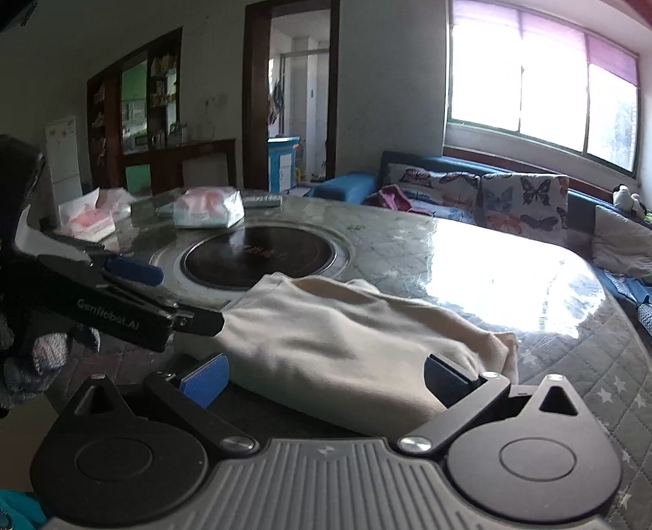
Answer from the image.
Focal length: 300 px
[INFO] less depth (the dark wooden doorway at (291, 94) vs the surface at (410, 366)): the surface at (410, 366)
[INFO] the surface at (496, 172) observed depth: 167 cm
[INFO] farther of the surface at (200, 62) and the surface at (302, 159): the surface at (302, 159)
